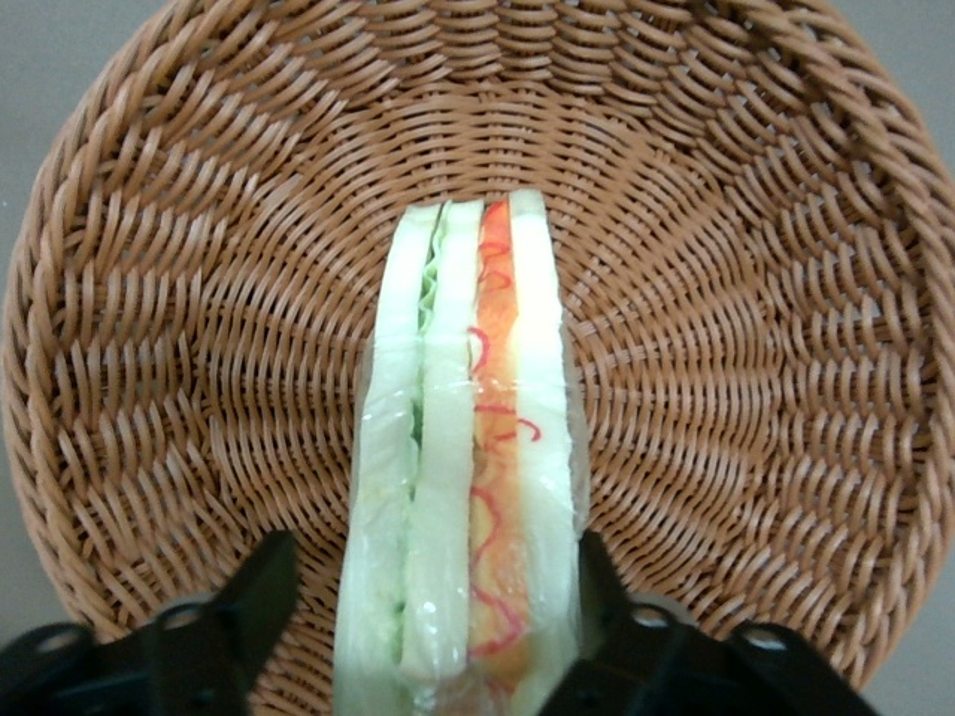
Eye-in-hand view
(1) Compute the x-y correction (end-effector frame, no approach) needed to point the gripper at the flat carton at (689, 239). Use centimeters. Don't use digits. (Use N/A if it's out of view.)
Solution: N/A
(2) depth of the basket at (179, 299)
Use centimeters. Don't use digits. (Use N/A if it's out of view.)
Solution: twenty centimetres
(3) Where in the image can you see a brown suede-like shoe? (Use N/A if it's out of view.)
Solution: N/A
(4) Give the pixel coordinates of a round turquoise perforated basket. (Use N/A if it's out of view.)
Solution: N/A
